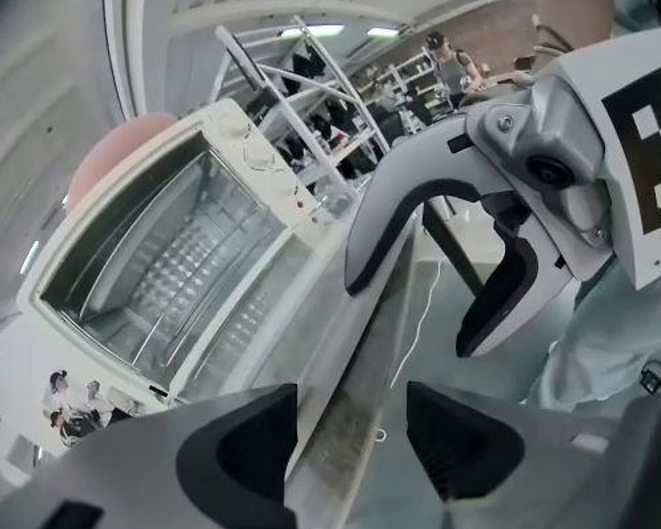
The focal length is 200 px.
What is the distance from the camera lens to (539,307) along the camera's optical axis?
0.076 m

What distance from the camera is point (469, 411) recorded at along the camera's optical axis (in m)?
0.045

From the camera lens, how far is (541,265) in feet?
0.233

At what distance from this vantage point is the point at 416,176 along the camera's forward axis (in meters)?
0.087

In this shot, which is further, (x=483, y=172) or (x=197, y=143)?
(x=197, y=143)

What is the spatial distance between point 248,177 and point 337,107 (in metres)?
1.702

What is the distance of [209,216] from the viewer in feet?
1.533

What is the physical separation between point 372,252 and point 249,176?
28.8cm

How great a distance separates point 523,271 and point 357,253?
0.307ft

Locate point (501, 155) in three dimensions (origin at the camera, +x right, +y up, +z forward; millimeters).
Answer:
(71, 49, 63)

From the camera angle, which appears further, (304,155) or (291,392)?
(304,155)

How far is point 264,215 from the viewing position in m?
0.369

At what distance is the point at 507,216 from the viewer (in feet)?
0.257

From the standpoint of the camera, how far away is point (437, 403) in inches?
2.34

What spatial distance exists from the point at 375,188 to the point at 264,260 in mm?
262

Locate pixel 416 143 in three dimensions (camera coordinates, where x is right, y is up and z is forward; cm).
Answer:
(3.8, 5.8, 8.2)

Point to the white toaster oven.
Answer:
(153, 281)
